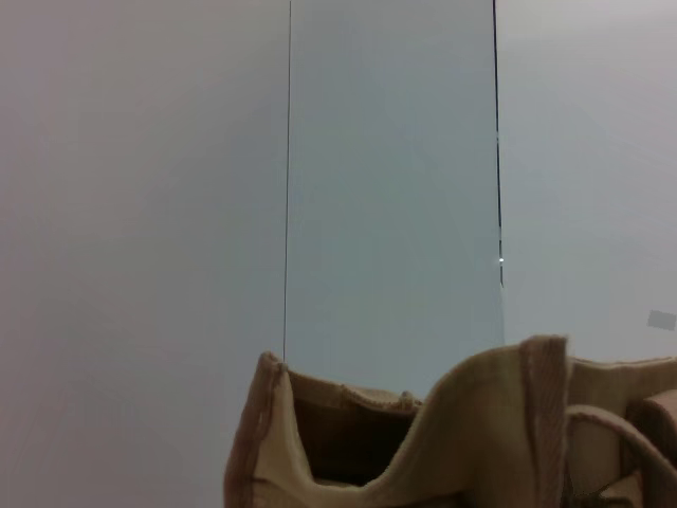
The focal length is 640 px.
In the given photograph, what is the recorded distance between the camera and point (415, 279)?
31.16 inches

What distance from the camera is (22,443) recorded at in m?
0.437

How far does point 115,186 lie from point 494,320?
600mm

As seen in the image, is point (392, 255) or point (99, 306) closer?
point (99, 306)

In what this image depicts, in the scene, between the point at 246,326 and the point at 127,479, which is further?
the point at 246,326

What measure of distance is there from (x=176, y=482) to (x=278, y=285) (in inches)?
7.85

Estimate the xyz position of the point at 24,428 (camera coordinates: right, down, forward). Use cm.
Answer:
(-20.7, 11.6, 43.9)

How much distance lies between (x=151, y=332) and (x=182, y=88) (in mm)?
213

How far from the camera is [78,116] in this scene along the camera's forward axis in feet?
1.601

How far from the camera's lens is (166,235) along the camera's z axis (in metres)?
0.537

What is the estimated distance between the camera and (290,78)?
0.666 metres

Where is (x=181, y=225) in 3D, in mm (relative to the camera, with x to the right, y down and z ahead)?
(-127, -26, 549)

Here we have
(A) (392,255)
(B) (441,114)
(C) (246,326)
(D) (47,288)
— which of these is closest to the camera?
(D) (47,288)

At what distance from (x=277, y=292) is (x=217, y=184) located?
11.9 centimetres

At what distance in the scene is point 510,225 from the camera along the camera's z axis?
0.951 m

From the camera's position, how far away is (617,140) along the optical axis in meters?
0.876

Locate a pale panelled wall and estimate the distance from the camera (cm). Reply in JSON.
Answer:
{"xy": [391, 159], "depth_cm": 78.2}

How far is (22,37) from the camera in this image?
460 mm
